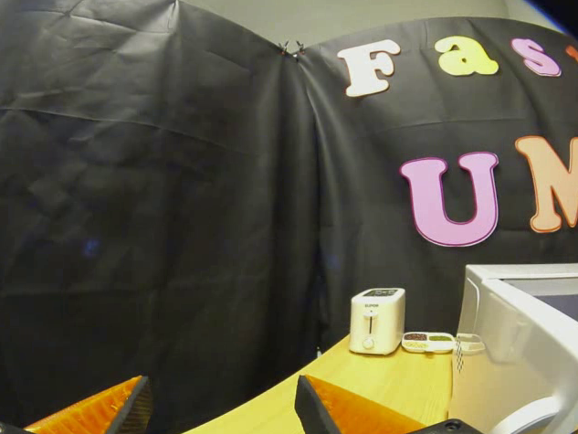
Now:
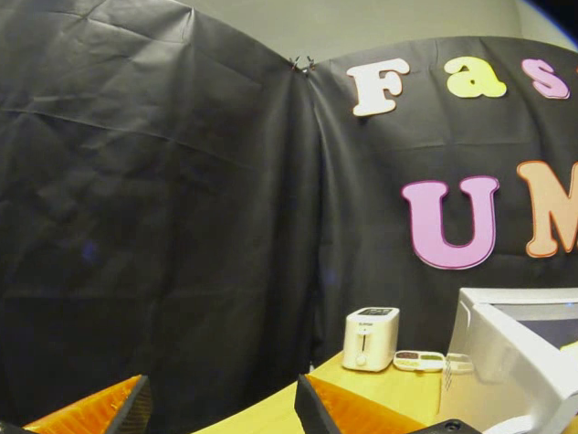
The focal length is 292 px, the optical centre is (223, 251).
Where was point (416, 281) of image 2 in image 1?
[420, 261]
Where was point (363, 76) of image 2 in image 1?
[354, 57]
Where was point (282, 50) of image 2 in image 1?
[270, 36]
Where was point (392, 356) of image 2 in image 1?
[400, 338]
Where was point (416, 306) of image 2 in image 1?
[422, 286]
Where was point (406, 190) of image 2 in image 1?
[405, 168]
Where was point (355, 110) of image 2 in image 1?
[348, 91]
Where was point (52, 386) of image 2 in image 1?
[56, 383]
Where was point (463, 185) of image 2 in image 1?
[462, 161]
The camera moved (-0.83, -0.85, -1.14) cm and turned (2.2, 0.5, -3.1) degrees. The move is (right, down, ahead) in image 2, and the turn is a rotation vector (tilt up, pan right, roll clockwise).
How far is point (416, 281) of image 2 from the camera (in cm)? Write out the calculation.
Same point in image 1: (420, 261)
Lens distortion: too large to triangulate
Depth ~ 73.8 cm
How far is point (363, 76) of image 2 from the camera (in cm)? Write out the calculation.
Same point in image 1: (354, 57)
Lens distortion: too large to triangulate
Depth ~ 88.0 cm
